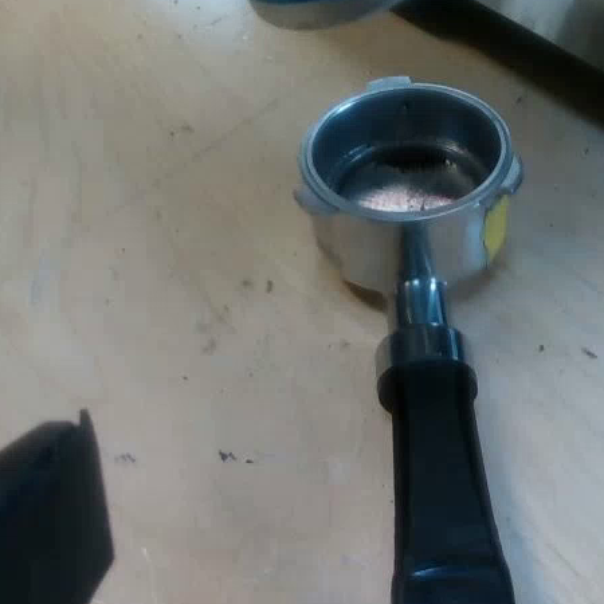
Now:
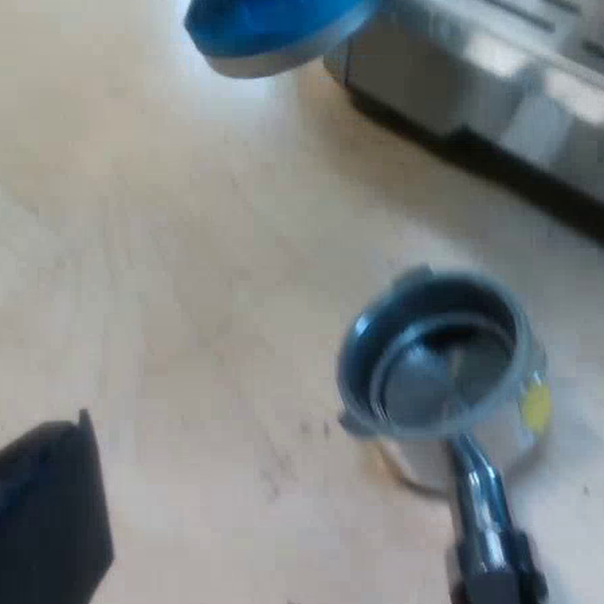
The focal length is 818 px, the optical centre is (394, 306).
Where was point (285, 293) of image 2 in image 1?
[231, 150]
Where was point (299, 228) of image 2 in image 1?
[250, 87]
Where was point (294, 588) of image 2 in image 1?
[227, 437]
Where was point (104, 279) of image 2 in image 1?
[34, 130]
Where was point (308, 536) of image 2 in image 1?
[244, 387]
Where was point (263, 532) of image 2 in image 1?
[196, 382]
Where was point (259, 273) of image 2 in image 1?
[204, 129]
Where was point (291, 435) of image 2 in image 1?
[231, 289]
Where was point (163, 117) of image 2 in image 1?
out of view
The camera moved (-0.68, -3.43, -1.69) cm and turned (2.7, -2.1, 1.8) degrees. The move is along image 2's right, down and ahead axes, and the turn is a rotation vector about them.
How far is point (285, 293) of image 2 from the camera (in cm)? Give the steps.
In image 1: (231, 150)
Lens distortion: small
With the camera's turn undone = (231, 150) rotated by (-2.7, 2.1, -1.8) degrees = (259, 195)
Disparity in y = 195 - 293 = -98 px
Pixels from centre = 195 - 306 = -111 px
Depth = (focal length * move down - pixels from centre * move ahead) / disparity = (818 * (-3.43) - (-111) * (-1.69)) / (-98) = (-2805.74 - 187.59) / (-98) = -2993.33 / (-98) = 30.5 cm
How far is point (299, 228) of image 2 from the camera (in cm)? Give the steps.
In image 1: (250, 87)
Lens distortion: small
With the camera's turn undone = (250, 87) rotated by (-2.7, 2.1, -1.8) degrees = (276, 133)
Disparity in y = 133 - 228 = -95 px
Pixels from centre = 133 - 306 = -173 px
Depth = (focal length * move down - pixels from centre * move ahead) / disparity = (818 * (-3.43) - (-173) * (-1.69)) / (-95) = (-2805.74 - 292.37) / (-95) = -3098.11 / (-95) = 32.6 cm
